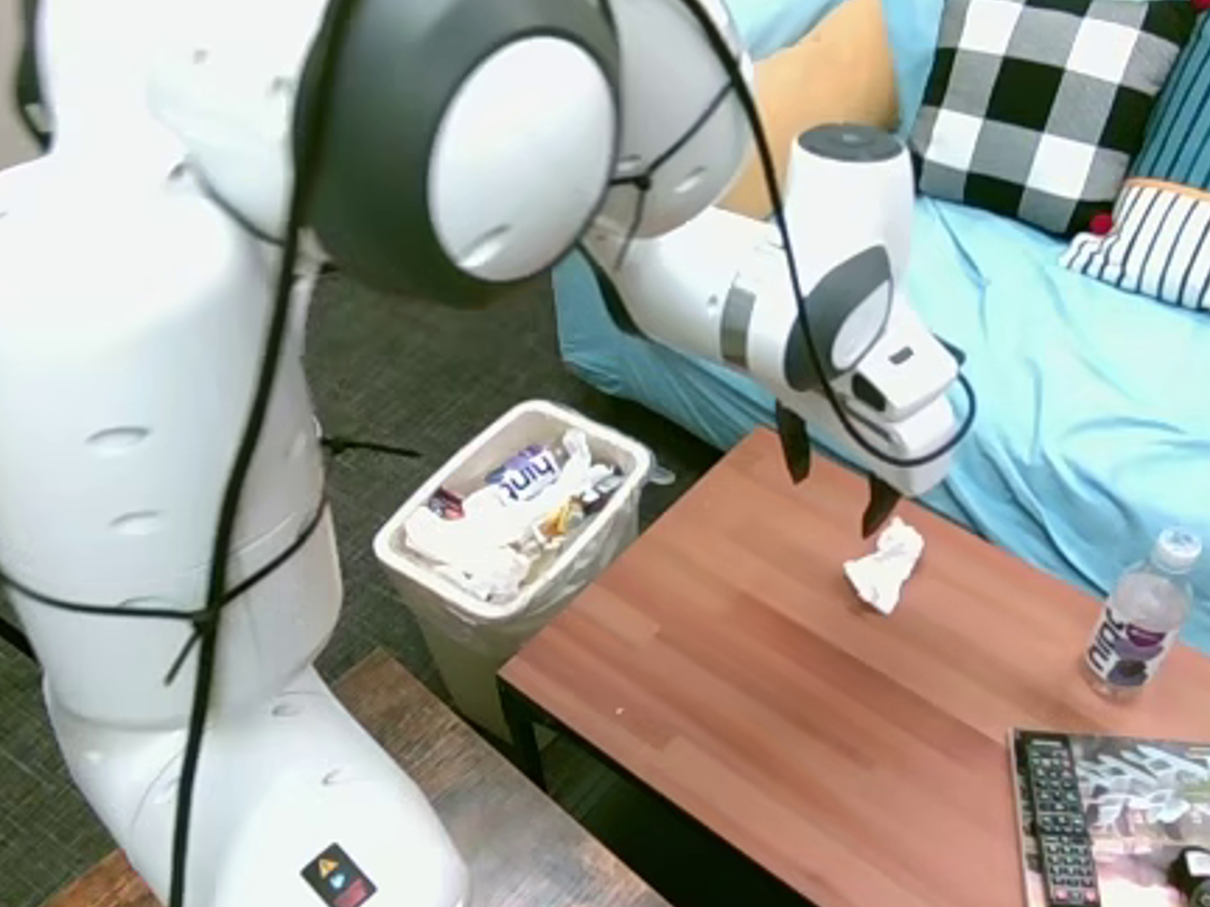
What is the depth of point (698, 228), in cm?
69.8
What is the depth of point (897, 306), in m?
0.77
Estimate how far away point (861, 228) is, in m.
0.68
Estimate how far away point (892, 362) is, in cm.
76.8
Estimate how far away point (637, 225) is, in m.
0.50
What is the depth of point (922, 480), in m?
0.80
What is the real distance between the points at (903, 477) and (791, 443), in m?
0.15
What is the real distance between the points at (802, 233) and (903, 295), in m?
0.13
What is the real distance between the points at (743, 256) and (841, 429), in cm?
21.8
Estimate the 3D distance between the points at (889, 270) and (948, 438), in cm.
15.8
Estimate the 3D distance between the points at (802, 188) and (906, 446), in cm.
20.3
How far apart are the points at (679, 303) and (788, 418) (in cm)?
25.5
